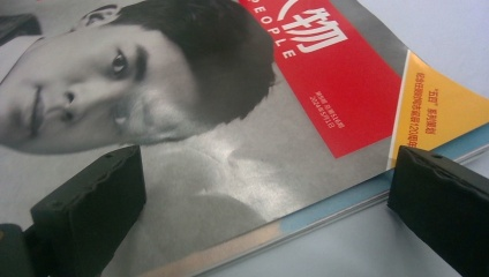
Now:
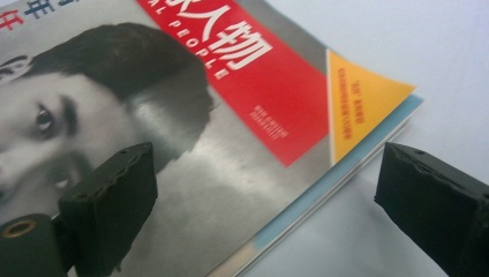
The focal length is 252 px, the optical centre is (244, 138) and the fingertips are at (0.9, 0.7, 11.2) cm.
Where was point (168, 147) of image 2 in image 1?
[221, 111]
